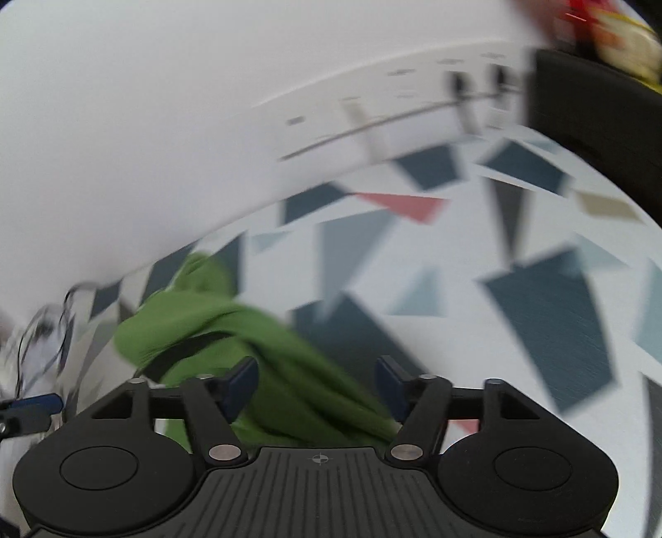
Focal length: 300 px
The point at (x=230, y=30) and the point at (x=353, y=87): which is further from the camera?
Answer:
the point at (x=353, y=87)
checking depth order, the point at (x=238, y=229) or the point at (x=285, y=312) nearer the camera?
Answer:
the point at (x=285, y=312)
Check whether the distance from the camera to the point at (x=469, y=150) is below 60 cm.
Answer:
yes
